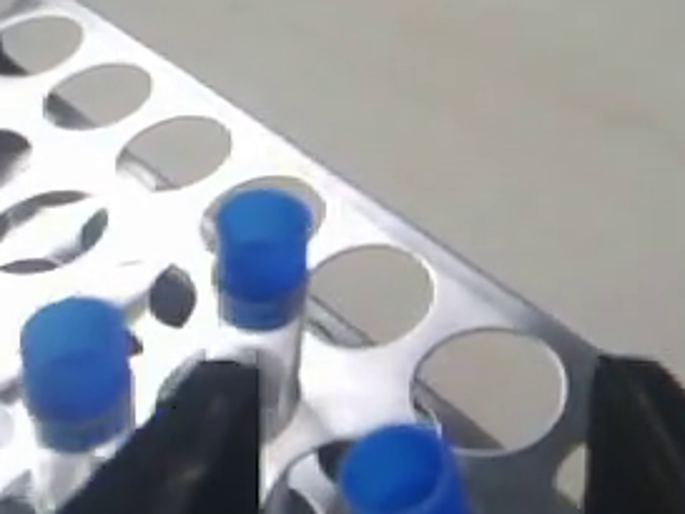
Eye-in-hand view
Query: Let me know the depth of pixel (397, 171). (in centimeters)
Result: 35.1 cm.
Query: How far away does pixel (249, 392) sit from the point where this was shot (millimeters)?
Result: 111 mm.
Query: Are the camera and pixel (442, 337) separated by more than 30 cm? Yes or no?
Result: No.
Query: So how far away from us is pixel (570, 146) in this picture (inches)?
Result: 13.9 in.
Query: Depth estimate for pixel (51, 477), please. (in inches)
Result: 6.1 in.
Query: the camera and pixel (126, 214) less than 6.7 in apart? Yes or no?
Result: No.
